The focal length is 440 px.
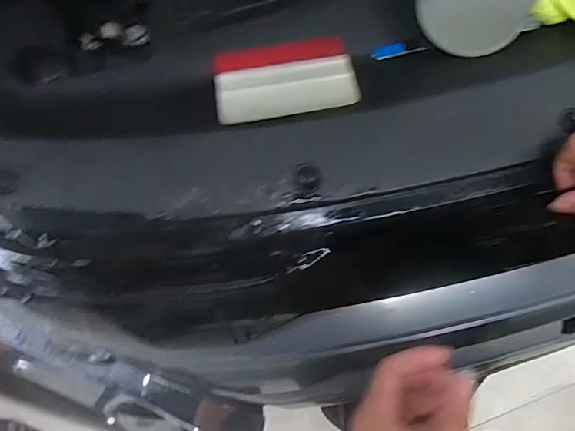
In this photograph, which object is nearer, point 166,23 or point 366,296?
point 166,23

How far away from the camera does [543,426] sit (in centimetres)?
116.8

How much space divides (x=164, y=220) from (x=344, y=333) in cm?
23.4

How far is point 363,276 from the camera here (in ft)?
1.420

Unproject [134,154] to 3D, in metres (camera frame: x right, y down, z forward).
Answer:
(-0.106, -0.044, 0.331)

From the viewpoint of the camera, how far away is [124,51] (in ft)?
1.207

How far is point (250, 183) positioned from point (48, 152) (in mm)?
140

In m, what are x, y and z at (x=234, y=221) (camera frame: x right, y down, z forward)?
(-0.035, 0.004, 0.318)

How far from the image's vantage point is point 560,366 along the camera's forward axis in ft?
3.868

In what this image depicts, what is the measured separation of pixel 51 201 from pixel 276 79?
0.176 metres

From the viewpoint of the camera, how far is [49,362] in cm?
42.6

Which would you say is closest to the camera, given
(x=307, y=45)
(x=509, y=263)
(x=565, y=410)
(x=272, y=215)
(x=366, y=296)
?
(x=272, y=215)

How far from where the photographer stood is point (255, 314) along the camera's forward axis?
42.1cm

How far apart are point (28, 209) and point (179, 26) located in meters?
0.173

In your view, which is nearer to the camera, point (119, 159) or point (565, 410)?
point (119, 159)

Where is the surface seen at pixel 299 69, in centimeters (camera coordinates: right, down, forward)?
(1.1, -11.3, 33.9)

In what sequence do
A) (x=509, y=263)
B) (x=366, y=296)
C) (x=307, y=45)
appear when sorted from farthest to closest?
1. (x=366, y=296)
2. (x=509, y=263)
3. (x=307, y=45)

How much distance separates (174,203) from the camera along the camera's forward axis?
1.051ft

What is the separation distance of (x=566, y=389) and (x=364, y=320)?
3.537ft

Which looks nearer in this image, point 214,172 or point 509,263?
point 214,172

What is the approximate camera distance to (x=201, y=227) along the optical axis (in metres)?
0.321

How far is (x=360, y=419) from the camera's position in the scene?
1.000 feet

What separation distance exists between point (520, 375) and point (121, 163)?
50.01 inches
